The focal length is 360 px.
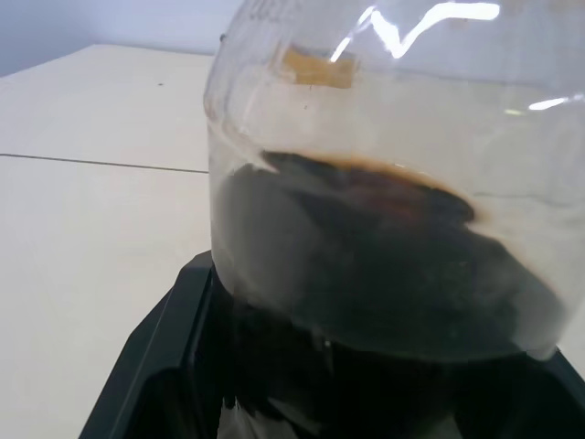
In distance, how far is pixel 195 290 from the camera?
0.07 m

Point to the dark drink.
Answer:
[365, 266]

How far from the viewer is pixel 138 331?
63 mm

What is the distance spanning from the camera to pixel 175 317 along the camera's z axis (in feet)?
0.21
